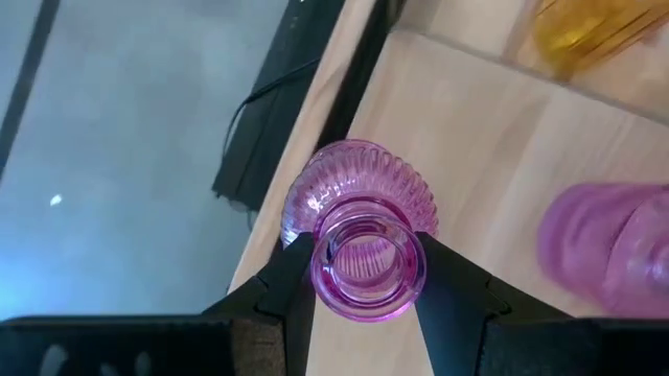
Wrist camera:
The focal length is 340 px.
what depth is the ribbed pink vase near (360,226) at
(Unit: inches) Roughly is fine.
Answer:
4in
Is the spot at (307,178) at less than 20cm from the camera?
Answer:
yes
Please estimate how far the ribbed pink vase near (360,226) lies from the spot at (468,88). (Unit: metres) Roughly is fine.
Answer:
0.16m
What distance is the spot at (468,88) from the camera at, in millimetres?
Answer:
214mm
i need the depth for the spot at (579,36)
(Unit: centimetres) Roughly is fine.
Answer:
21cm
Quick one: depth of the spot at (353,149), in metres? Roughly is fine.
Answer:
0.12m
